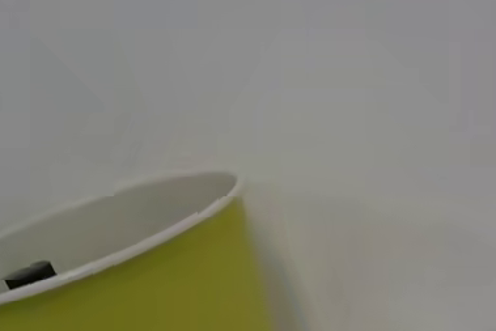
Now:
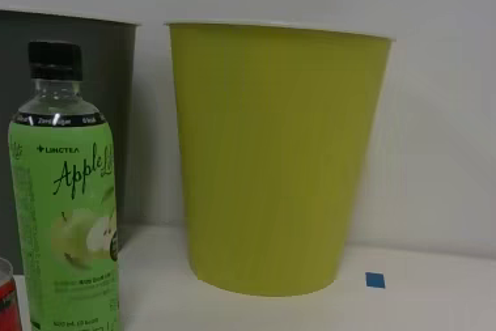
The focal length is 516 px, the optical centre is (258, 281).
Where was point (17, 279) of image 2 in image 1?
out of view
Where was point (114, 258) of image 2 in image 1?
out of view
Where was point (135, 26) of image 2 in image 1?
out of view
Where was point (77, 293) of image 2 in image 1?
out of view
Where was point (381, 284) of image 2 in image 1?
out of view
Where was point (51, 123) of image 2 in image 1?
out of view
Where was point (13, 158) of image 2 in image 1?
out of view
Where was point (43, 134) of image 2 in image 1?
out of view
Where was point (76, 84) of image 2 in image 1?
out of view
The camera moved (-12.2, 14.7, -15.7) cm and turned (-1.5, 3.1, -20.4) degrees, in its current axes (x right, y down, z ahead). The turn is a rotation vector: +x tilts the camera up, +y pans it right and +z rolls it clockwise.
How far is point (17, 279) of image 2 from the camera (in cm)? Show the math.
Same point in image 1: out of view, so can't triangulate
Estimated depth ≈ 47.4 cm
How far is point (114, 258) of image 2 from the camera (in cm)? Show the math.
Same point in image 1: out of view, so can't triangulate
Estimated depth ≈ 35.4 cm
